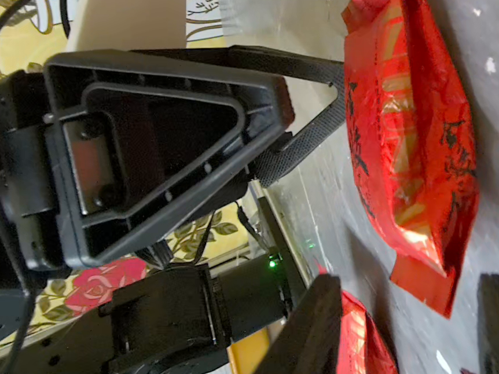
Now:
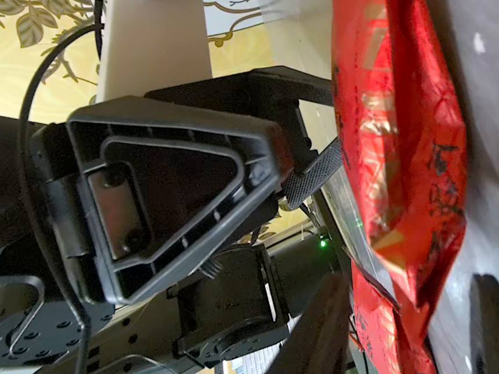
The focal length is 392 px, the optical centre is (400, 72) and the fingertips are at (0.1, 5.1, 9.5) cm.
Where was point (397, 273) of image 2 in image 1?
[416, 242]
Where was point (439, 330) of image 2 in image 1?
[407, 330]
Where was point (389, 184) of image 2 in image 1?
[409, 156]
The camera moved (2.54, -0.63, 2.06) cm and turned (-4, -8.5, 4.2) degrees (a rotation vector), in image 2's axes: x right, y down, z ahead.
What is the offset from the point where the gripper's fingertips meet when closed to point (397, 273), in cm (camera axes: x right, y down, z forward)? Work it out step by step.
In image 1: (416, 242)
Lens distortion: small
With the camera's turn undone = (416, 242) rotated by (4, 8.5, -4.2) degrees = (485, 210)
Shift in x = 485 - 397 = 88 px
Pixels from centre = 485 - 400 = 85 px
Depth = (focal length * move right - pixels from centre * move ahead) / shift = (392 * 2.54 - 85 * 2.06) / 88 = (995.68 - 175.1) / 88 = 820.58 / 88 = 9.3 cm
Right of the camera: about -0.1 cm
Down from the camera: about 4.5 cm
From the fingertips = (right, down, depth) - fingertips = (-0.1, 4.5, 9.3) - (0.1, 5.1, 9.5) = (-0.2, -0.6, -0.2) cm
Between the fingers? yes
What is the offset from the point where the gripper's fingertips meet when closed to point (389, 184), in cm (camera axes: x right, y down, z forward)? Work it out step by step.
In image 1: (409, 156)
Lens distortion: small
With the camera's turn undone = (409, 156) rotated by (4, 8.5, -4.2) degrees = (473, 126)
Shift in x = 473 - 389 = 84 px
Pixels from centre = 473 - 400 = 73 px
Depth = (focal length * move right - pixels from centre * move ahead) / shift = (392 * 2.54 - 73 * 2.06) / 84 = (995.68 - 150.38) / 84 = 845.3 / 84 = 10.1 cm
Right of the camera: about -0.3 cm
Down from the camera: about 2.7 cm
From the fingertips = (right, down, depth) - fingertips = (-0.3, 2.7, 10.1) - (0.1, 5.1, 9.5) = (-0.4, -2.4, 0.6) cm
Between the fingers? no
